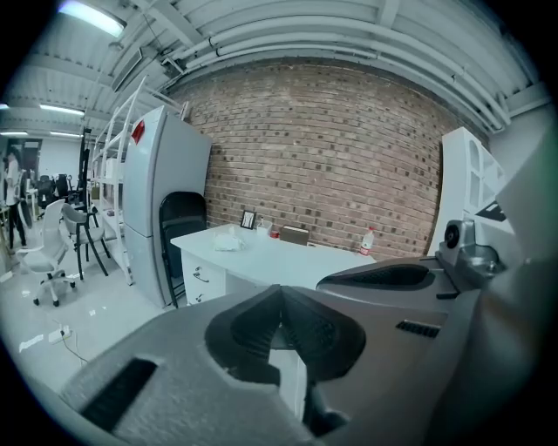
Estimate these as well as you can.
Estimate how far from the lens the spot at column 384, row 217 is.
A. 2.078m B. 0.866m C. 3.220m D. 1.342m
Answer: B
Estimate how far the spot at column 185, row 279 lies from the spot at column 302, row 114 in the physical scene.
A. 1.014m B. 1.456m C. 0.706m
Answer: B
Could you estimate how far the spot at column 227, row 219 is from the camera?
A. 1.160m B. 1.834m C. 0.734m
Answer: A
